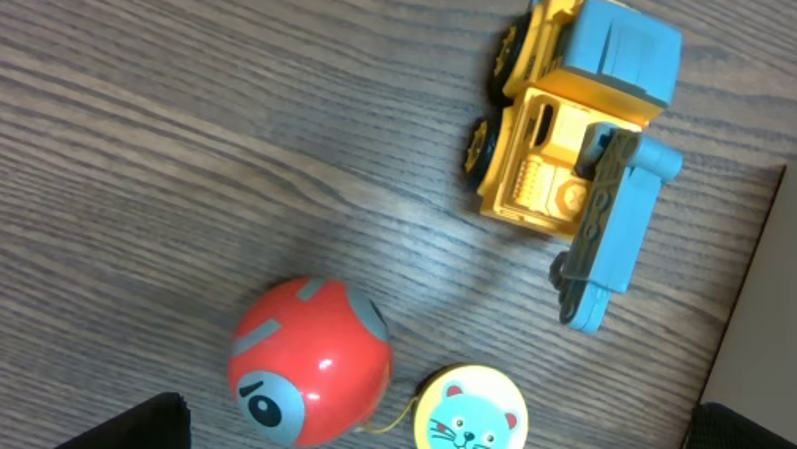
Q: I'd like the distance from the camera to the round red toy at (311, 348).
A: Approximately 162 mm
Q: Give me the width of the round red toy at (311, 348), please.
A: Approximately 53 mm
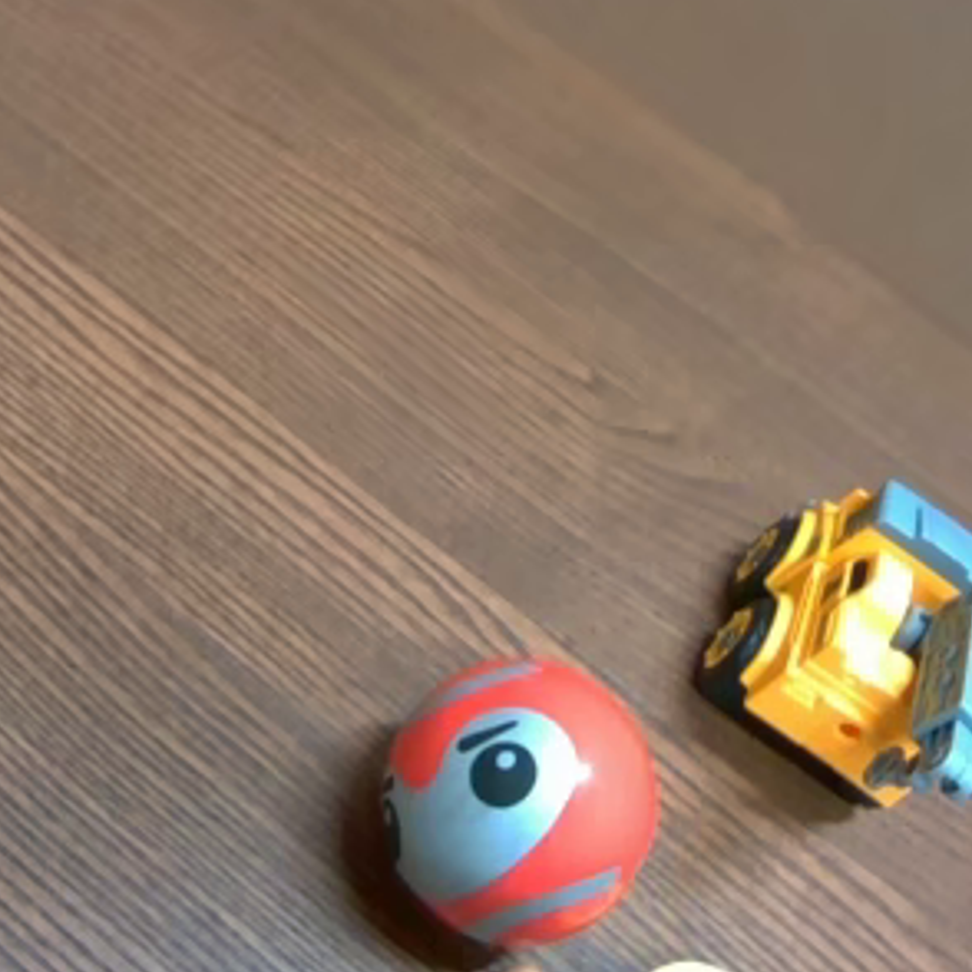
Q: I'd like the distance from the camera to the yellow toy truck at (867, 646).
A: Approximately 280 mm
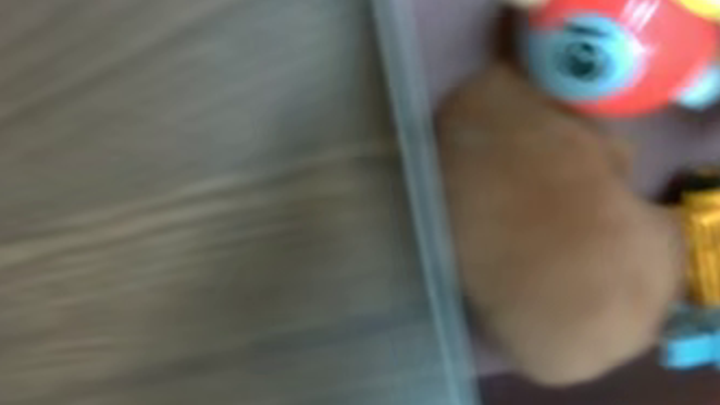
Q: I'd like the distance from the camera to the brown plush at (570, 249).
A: Approximately 211 mm
